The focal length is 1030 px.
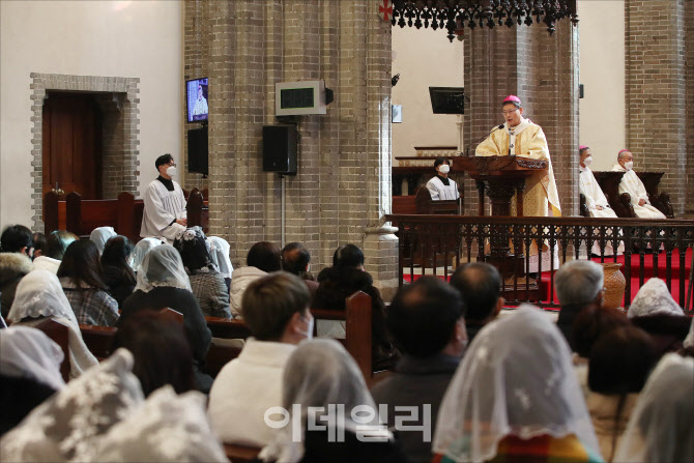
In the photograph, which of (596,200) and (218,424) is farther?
(596,200)

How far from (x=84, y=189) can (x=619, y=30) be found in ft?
33.9

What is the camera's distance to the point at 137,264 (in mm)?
9766

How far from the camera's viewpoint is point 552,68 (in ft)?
47.0

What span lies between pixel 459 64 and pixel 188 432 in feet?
69.1

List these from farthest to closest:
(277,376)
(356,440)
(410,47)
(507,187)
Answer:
(410,47) > (507,187) > (277,376) > (356,440)

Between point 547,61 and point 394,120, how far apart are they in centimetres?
247

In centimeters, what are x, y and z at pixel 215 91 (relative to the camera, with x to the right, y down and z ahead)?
(-146, -155, 1145)

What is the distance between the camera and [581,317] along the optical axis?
4.00 meters

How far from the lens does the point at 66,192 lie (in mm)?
18484

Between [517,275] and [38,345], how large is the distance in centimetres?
761

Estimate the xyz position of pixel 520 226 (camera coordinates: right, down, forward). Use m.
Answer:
(1.70, -0.05, 10.11)

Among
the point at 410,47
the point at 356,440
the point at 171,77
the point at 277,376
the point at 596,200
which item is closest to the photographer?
the point at 356,440

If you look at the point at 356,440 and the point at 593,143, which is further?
the point at 593,143

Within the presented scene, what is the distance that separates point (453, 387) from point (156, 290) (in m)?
3.50

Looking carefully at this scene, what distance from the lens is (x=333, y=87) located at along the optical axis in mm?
11445

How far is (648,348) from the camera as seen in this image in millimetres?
3441

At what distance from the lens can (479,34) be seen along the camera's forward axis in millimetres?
14617

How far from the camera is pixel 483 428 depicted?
2.85 metres

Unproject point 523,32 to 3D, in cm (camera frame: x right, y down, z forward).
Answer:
(248, -279, 1447)

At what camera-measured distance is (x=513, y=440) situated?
2.94 metres

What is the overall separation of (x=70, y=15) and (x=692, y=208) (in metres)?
11.5
